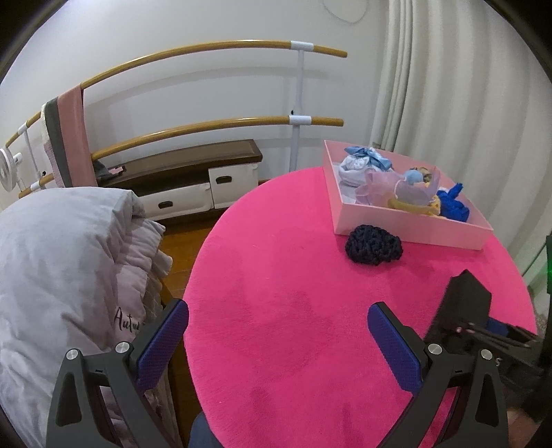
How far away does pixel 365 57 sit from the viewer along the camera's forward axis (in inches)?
43.77

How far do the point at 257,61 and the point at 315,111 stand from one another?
55.4cm

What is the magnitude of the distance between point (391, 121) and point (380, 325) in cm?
162.9

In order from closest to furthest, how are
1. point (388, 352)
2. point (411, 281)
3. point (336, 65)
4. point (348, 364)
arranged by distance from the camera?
1. point (388, 352)
2. point (348, 364)
3. point (411, 281)
4. point (336, 65)

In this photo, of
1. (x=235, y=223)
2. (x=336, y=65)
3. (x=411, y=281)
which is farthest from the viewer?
(x=336, y=65)

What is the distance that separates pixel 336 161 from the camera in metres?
0.45

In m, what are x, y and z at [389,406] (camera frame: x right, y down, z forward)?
(0.103, 0.161, 0.145)

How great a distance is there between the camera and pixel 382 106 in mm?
1322

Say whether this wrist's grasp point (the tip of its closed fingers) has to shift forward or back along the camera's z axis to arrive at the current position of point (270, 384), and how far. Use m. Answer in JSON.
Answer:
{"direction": "forward", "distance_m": 0.036}

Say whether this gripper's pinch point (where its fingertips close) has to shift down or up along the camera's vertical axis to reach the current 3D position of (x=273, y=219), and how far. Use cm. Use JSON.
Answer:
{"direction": "up", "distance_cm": 6.3}

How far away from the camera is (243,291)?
0.24 metres

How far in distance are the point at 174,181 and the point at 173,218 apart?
274mm

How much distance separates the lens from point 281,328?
21.0 cm

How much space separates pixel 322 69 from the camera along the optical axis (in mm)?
1159

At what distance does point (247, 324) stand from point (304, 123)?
1.17 meters

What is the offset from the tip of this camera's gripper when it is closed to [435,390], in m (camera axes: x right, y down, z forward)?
(0.049, 0.014, -0.086)

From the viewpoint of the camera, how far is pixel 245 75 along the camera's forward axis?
1087 millimetres

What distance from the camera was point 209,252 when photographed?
11.17 inches

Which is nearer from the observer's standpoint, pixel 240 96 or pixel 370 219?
pixel 370 219

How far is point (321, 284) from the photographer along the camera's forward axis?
0.25m

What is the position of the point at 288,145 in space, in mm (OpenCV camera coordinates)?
(54, -676, 1528)

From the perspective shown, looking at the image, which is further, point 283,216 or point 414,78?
point 414,78

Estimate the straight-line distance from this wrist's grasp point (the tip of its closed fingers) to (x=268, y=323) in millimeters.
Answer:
100

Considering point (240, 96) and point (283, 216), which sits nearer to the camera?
point (283, 216)

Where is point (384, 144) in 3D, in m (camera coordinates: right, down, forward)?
(0.780, -0.707, 1.437)

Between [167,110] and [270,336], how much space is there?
4.807 ft

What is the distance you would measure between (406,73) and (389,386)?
1.64 meters
